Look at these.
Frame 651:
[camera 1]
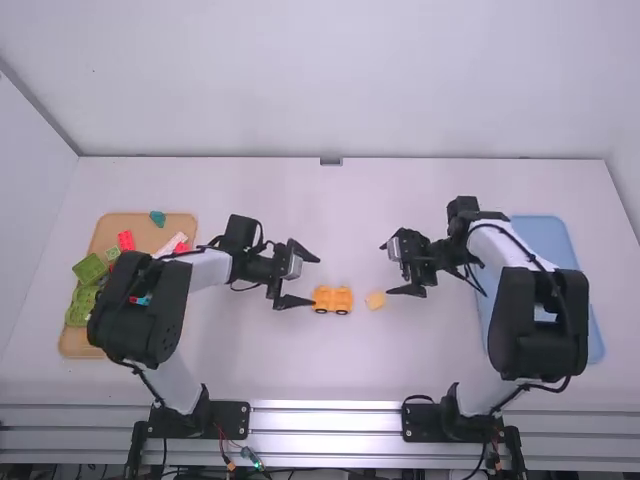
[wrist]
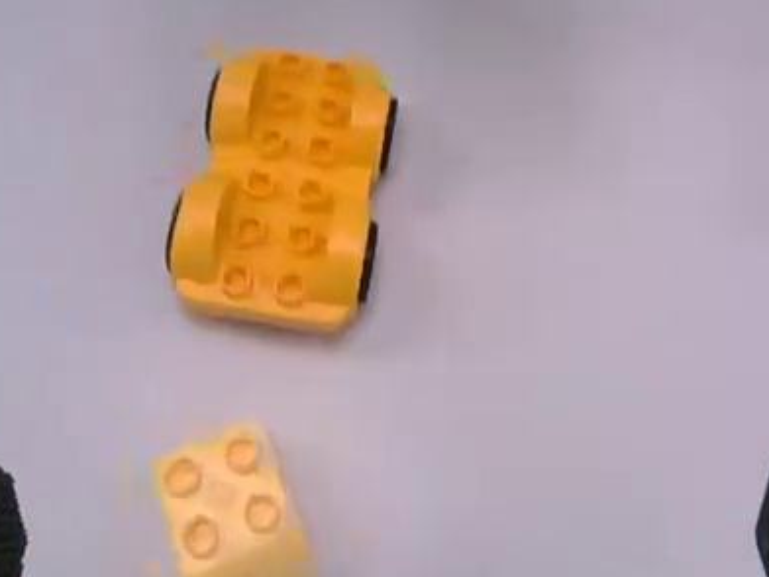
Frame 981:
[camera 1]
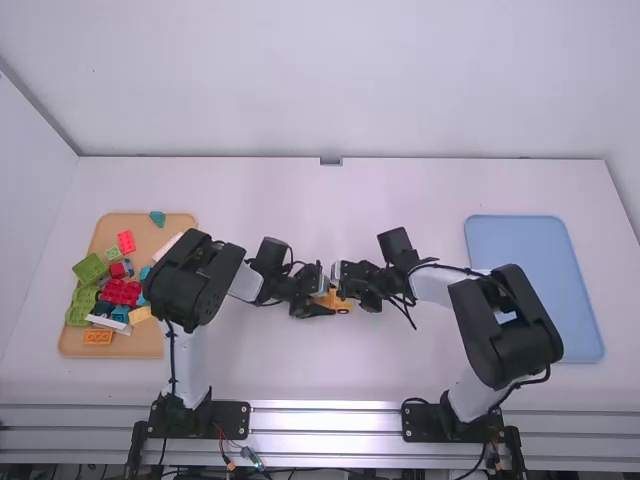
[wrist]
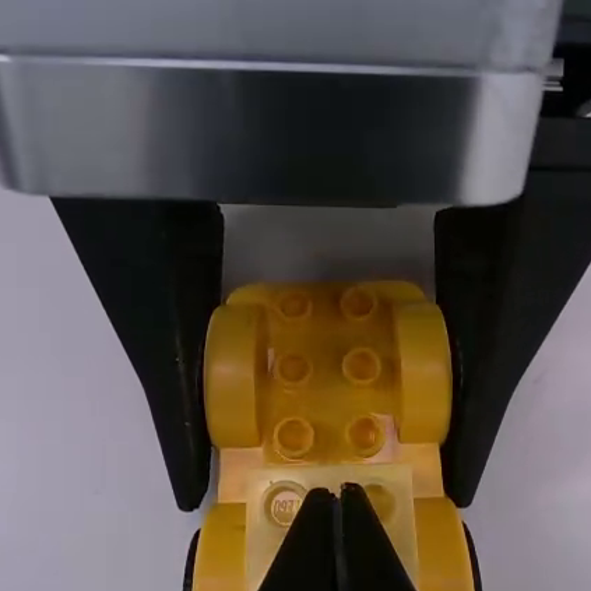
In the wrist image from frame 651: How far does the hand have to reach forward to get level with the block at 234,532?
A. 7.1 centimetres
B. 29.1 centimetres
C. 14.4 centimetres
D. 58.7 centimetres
A.

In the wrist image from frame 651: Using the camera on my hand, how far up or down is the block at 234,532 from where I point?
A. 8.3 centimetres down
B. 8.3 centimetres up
A.

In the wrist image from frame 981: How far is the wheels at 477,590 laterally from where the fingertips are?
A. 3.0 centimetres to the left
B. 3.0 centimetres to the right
B.

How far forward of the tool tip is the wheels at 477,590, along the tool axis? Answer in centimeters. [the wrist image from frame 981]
0.7 centimetres.

